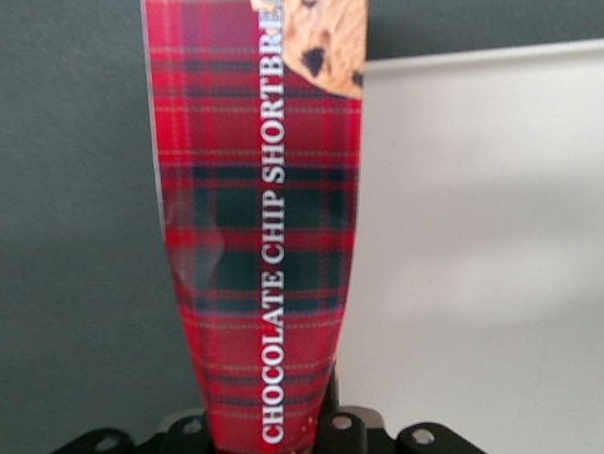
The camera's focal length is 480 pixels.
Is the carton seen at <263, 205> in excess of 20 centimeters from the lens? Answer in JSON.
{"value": false}
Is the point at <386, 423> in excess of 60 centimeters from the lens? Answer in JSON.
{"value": false}
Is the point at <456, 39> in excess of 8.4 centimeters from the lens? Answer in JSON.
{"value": true}
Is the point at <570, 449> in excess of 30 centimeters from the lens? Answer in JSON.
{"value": false}
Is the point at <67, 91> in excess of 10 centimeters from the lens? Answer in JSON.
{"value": true}
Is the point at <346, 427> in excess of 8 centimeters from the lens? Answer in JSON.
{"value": true}
